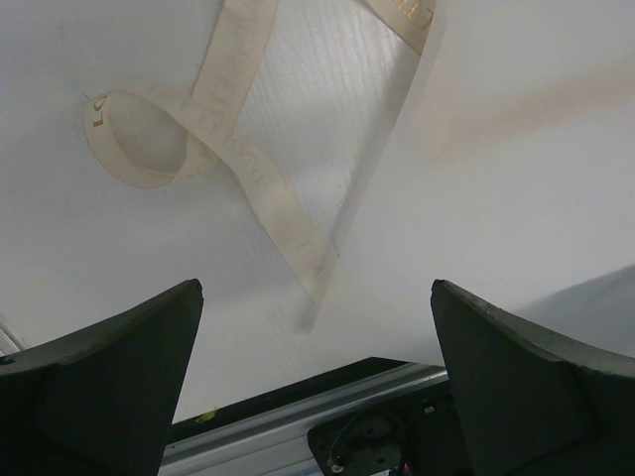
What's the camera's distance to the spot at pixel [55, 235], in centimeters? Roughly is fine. 22
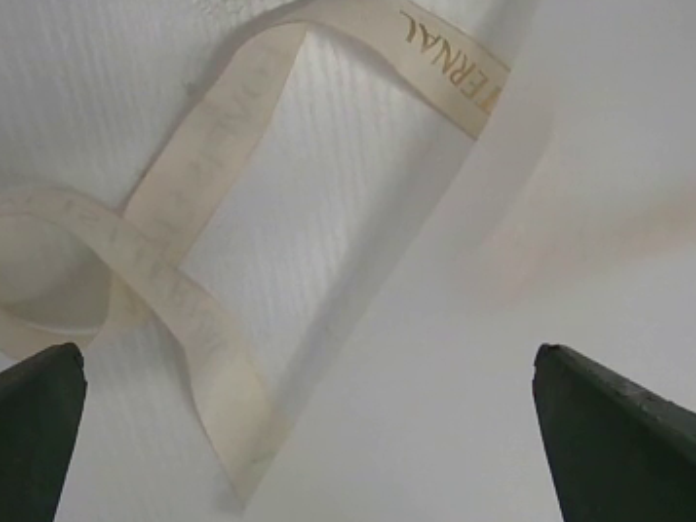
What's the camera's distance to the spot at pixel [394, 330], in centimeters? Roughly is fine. 28
